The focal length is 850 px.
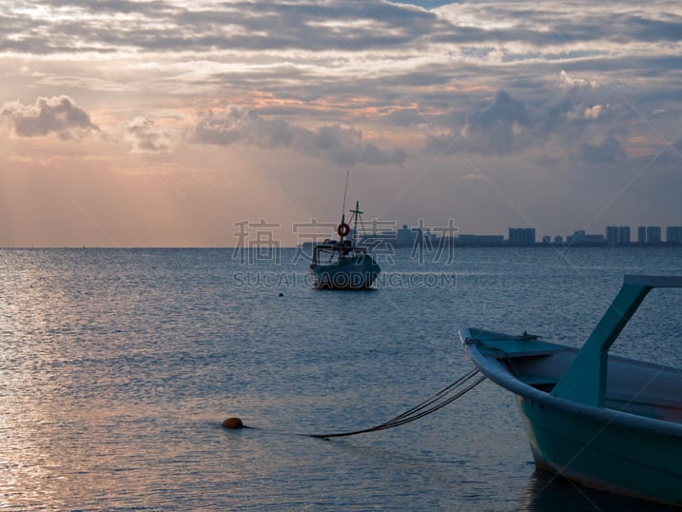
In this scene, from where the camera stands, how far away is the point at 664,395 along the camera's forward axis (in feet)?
44.1

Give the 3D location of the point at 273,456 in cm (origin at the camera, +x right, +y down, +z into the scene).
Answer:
(-118, 350, 1483)

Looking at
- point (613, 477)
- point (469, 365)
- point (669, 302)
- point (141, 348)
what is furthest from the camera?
point (669, 302)

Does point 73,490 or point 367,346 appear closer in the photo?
point 73,490

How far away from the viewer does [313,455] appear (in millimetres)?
14892

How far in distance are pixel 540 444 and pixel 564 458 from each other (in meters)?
0.56

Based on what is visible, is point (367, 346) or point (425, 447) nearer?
point (425, 447)

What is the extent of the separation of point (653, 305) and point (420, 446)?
48.6 meters

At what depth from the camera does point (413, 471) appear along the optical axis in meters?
13.9

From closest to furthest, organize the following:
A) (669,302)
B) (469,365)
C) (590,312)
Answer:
(469,365) → (590,312) → (669,302)

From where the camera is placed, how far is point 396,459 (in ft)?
48.3

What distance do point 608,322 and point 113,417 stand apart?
1125 cm

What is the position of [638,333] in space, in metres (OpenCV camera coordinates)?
(14.03, 3.65, 39.88)

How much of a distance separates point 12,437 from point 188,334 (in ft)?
72.1

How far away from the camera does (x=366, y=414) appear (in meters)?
18.6

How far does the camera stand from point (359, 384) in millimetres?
22795

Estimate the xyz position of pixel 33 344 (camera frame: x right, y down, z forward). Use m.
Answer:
(-12.68, 3.63, 35.02)

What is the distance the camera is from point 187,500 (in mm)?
12251

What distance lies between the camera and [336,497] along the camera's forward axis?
12.5 m

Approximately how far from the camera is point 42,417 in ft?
60.9

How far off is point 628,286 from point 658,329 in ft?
107

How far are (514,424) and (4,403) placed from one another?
12.0 m

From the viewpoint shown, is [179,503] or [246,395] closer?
[179,503]
